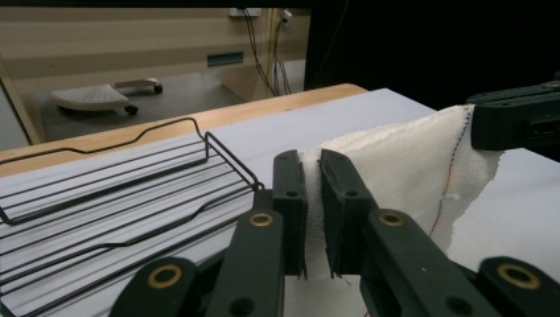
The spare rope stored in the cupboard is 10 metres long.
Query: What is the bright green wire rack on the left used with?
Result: The wire rack is black, not green.
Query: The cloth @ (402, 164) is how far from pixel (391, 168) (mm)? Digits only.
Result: 7
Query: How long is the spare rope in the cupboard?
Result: The spare rope is 10 metres long.
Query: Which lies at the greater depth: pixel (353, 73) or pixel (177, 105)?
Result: pixel (177, 105)
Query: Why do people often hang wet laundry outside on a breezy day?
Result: Moving air carries moisture away, so the laundry dries faster.
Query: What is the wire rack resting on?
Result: The white-covered table.
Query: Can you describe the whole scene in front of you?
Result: My dark gripper fingers are holding a white cloth above a table with a white covering, and another dark gripper holds the cloth on the right. A black wire rack sits on the left side of the table. Behind it are a light-coloured panel, some hanging cables and part of a wheeled base on the floor.
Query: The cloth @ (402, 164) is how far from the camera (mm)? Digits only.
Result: 127
